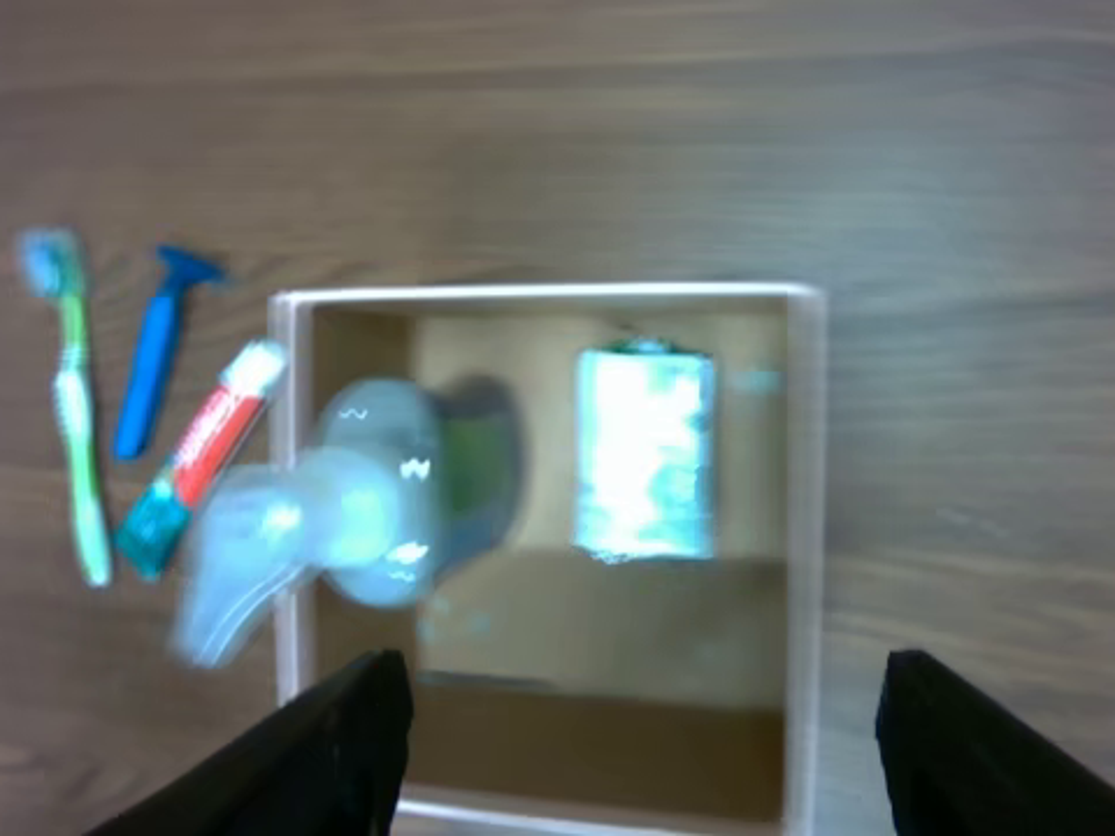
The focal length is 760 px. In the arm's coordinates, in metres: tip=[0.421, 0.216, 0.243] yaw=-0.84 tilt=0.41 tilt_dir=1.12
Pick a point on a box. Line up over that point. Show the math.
Box: pixel (616, 676)
Going straight down, the gripper lands at: (725, 465)
Offset right in the image ≈ -0.050 m
Offset up in the image ≈ -0.103 m
Image right, in the arm's axes = (cos(yaw), sin(yaw)) = (cos(-0.84), sin(-0.84)) = (0.667, -0.745)
Image up, in the arm's axes = (-sin(yaw), cos(yaw)) = (0.745, 0.667)
Move = offset right · image right + offset up · image up = -0.050 · (0.667, -0.745) + (-0.103) · (0.745, 0.667) = (-0.110, -0.031) m
Goal = tip + move = (0.421, 0.216) + (-0.110, -0.031) = (0.311, 0.185) m
Distance to move = √((-0.110)² + (-0.031)²) = 0.114 m
Lined up before moving (within 0.02 m)? 0.114 ≥ 0.02, so no
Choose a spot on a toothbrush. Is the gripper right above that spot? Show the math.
Toothbrush: pixel (47, 244)
Going straight down, the gripper lands at: (725, 465)
Offset right in the image ≈ -0.349 m
Offset up in the image ≈ 0.107 m
Image right, in the arm's axes = (cos(yaw), sin(yaw)) = (cos(-0.84), sin(-0.84)) = (0.667, -0.745)
Image up, in the arm's axes = (-sin(yaw), cos(yaw)) = (0.745, 0.667)
Move = offset right · image right + offset up · image up = -0.349 · (0.667, -0.745) + 0.107 · (0.745, 0.667) = (-0.153, 0.331) m
Goal = tip + move = (0.421, 0.216) + (-0.153, 0.331) = (0.268, 0.547) m
Distance to move = √((-0.153)² + 0.331²) = 0.365 m
Lined up (within 0.02 m)? 0.365 ≥ 0.02, so no
